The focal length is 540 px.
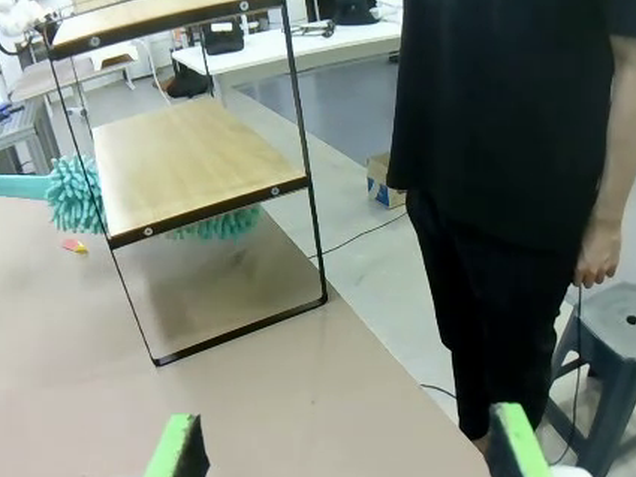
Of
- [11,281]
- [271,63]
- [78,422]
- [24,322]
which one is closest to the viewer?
[78,422]

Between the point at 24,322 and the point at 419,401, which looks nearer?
the point at 419,401

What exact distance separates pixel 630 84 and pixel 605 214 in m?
0.170

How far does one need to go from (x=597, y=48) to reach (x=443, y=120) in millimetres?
227

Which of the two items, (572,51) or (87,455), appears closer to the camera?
(87,455)

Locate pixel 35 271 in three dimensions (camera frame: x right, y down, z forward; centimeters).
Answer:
(-44.2, 4.8, 76.4)

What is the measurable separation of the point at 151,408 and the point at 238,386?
91 mm

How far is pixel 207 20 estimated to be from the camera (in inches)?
16.68

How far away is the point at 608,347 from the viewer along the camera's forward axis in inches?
40.22

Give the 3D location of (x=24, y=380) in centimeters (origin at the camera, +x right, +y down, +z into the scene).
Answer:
(-34.4, 16.4, 55.2)

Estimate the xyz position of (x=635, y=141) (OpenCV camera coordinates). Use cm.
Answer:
(37.1, -11.7, 55.0)

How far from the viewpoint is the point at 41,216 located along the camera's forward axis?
3.067ft

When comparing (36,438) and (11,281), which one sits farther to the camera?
(11,281)

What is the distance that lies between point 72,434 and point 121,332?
0.158 meters

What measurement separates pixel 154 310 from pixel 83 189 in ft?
0.594

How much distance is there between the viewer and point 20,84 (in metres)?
2.297

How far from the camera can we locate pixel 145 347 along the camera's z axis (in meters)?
0.582

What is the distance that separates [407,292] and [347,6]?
1.329 metres

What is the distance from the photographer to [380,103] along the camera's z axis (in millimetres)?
4015

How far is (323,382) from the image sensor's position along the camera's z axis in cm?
50.9

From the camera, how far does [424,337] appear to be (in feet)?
5.854

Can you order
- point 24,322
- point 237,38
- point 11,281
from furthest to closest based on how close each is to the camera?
1. point 237,38
2. point 11,281
3. point 24,322

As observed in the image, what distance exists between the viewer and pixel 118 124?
787 millimetres
